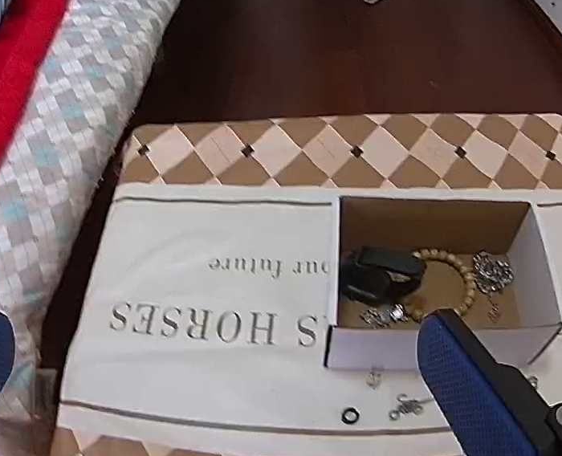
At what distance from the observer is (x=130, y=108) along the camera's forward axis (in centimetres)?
68.4

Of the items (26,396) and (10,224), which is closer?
(26,396)

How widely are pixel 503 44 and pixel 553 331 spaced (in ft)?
4.870

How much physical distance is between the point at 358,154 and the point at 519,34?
4.692ft

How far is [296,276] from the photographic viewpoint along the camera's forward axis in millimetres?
443

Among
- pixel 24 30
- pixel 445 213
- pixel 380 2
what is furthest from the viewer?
pixel 380 2

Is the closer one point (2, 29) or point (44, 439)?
point (44, 439)

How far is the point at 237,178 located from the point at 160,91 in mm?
975

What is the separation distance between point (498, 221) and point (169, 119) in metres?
1.054

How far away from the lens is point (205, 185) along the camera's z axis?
20.32 inches

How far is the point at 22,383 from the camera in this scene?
414mm

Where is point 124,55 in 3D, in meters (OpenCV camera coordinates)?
(-0.243, -0.268, 0.709)

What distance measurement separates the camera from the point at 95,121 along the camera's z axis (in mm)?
604

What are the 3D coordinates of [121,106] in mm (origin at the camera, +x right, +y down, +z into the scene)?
(-225, -171, 658)

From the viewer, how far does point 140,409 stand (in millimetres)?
364

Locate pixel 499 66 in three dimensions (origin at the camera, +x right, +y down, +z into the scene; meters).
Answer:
(0.720, -0.492, 1.419)

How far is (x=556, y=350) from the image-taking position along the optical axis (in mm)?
380

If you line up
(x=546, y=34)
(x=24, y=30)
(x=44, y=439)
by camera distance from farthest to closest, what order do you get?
(x=546, y=34), (x=24, y=30), (x=44, y=439)

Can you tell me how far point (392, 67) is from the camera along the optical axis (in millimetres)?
1418

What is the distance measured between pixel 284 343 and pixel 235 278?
78 millimetres

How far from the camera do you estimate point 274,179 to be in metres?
0.519

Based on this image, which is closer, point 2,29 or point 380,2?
point 2,29

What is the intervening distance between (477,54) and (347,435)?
4.769 feet
